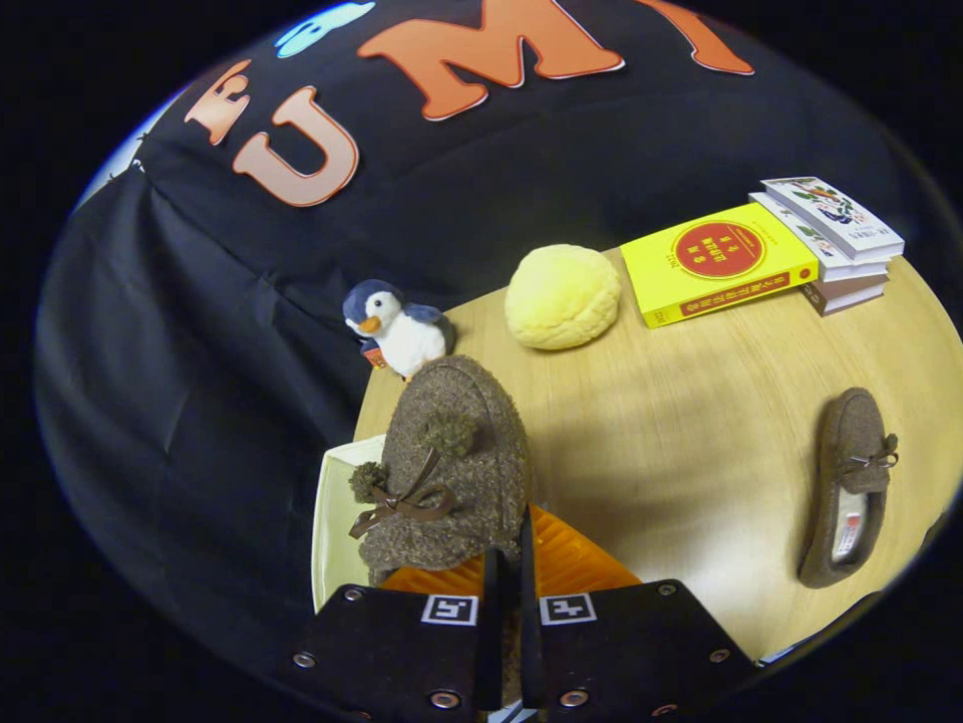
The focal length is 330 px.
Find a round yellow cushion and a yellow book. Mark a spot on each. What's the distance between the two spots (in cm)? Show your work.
Round yellow cushion: at (566, 284), depth ≈ 38.9 cm
Yellow book: at (730, 257), depth ≈ 35.0 cm
Offset in the image plane ≈ 23.7 cm
Depth offset = 38.9 - 35.0 = 3.9 cm
Straight-line distance = √(offset in the image plane² + depth offset²) = √(23.7² + 3.9²) = 24.0 cm
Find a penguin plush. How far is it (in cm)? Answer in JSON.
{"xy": [409, 329], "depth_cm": 51.8}
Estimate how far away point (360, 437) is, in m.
0.607
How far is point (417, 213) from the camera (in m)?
0.586
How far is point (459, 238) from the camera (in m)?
0.640
